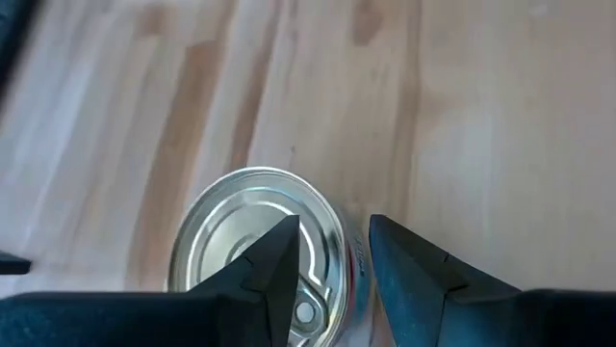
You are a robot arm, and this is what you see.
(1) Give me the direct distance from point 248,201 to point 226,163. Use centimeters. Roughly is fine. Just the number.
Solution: 6
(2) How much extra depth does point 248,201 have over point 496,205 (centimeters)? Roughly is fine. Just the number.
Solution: 2
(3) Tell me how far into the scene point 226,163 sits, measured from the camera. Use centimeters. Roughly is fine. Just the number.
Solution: 20
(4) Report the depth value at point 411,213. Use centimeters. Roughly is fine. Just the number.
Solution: 14
